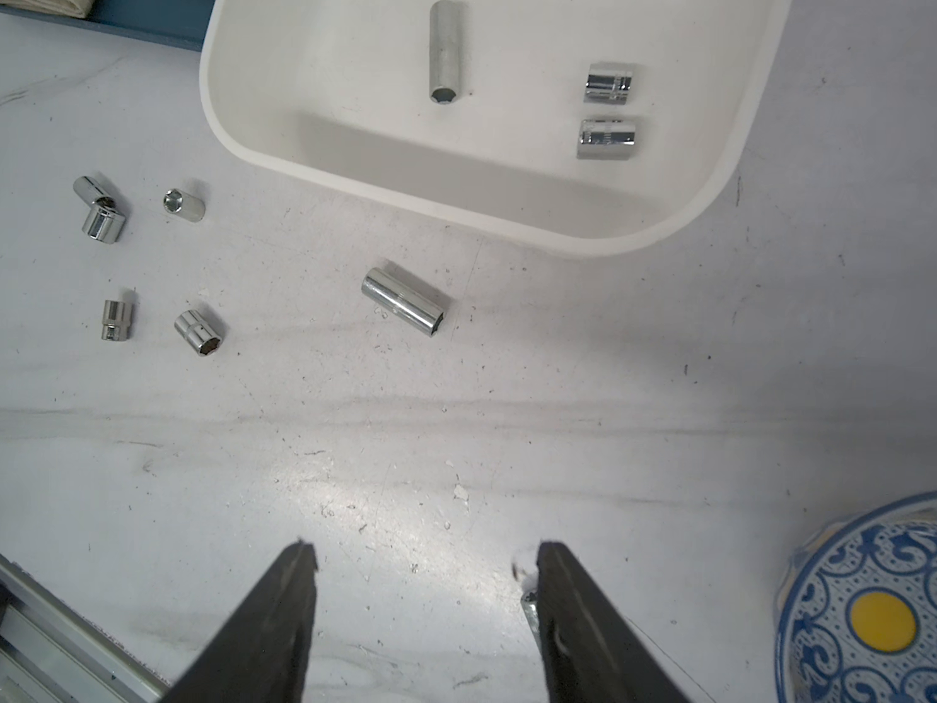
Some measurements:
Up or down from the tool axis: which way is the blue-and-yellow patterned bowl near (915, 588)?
down
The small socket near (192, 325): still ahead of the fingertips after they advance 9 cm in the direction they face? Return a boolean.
true
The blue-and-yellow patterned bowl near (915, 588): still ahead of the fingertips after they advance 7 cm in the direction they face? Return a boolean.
false
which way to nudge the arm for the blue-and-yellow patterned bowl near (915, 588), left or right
right
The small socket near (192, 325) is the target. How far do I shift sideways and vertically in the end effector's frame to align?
left 151 mm, down 32 mm
